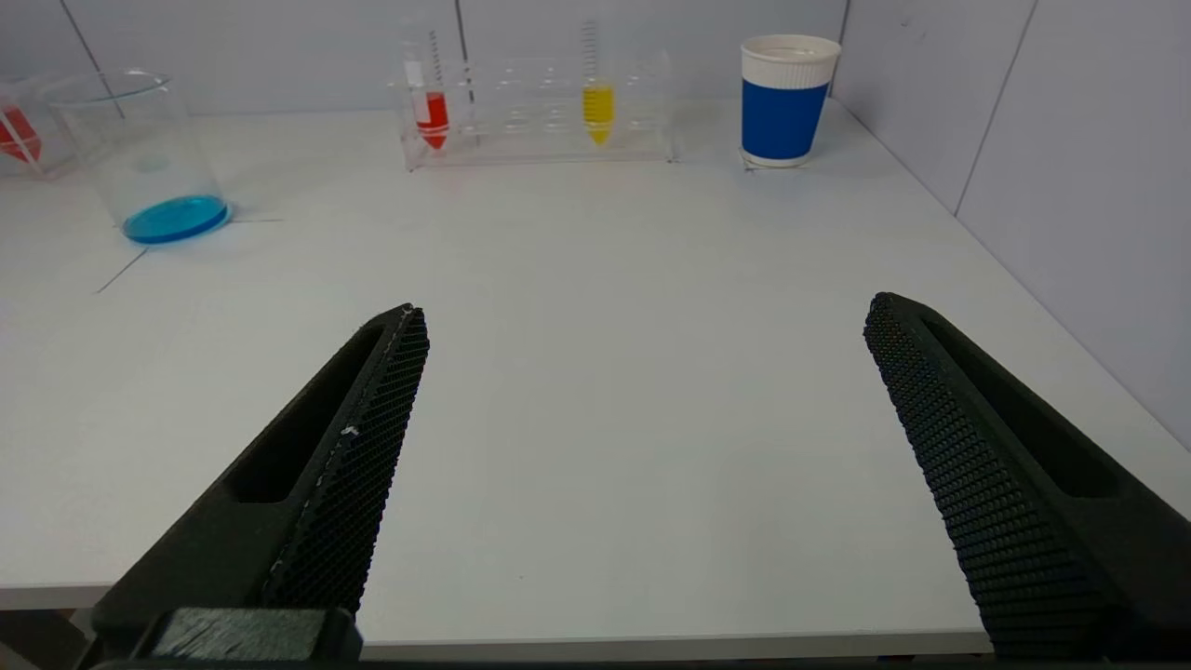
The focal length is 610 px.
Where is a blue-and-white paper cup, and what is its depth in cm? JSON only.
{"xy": [783, 99], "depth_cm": 47.4}
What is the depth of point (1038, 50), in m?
0.355
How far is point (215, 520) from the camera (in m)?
0.075
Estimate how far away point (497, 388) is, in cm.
31.6
